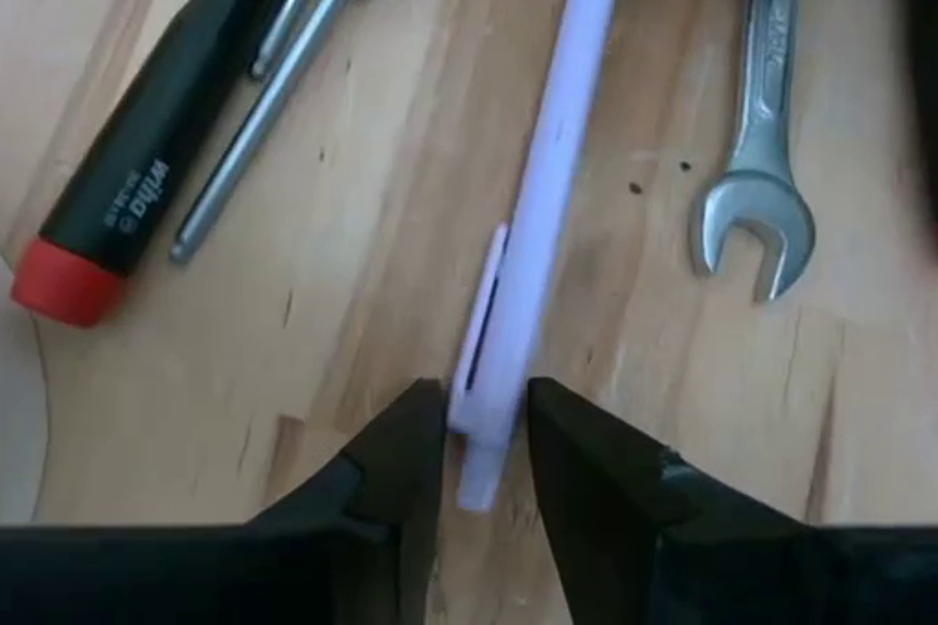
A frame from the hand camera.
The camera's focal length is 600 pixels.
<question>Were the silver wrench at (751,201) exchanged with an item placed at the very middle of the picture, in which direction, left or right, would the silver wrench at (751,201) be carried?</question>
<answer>left</answer>
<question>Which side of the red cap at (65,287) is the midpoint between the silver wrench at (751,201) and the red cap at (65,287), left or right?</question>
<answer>right</answer>
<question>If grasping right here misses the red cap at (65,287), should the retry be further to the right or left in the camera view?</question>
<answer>left</answer>
